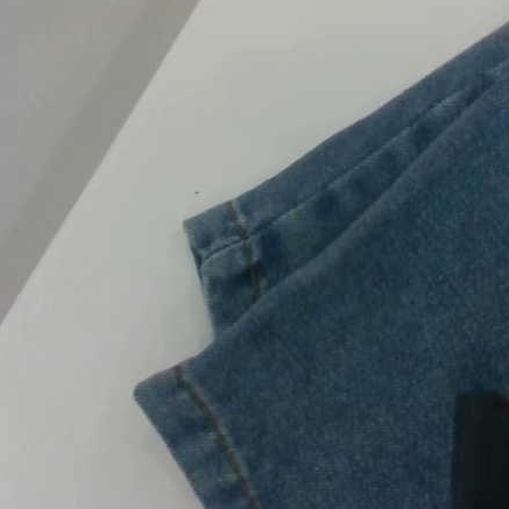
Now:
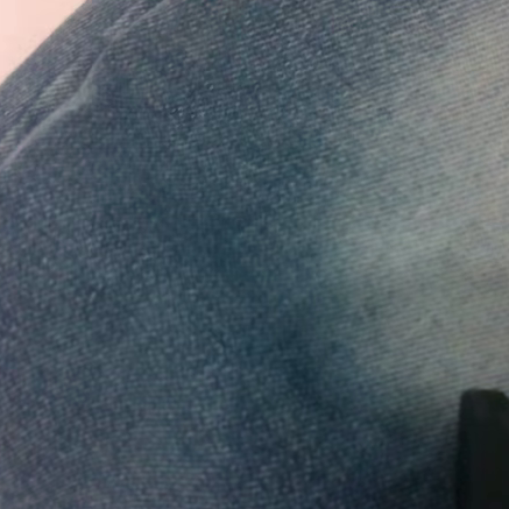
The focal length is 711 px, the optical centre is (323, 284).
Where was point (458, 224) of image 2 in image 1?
out of view
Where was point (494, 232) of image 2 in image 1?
out of view
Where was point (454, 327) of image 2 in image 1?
out of view
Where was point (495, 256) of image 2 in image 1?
out of view
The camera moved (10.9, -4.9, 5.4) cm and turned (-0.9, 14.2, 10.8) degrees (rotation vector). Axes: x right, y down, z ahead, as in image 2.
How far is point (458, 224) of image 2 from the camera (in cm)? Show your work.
Same point in image 1: out of view, so can't triangulate
Depth: about 12.5 cm
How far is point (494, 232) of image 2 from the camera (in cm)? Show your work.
Same point in image 1: out of view, so can't triangulate
Depth: about 12.5 cm
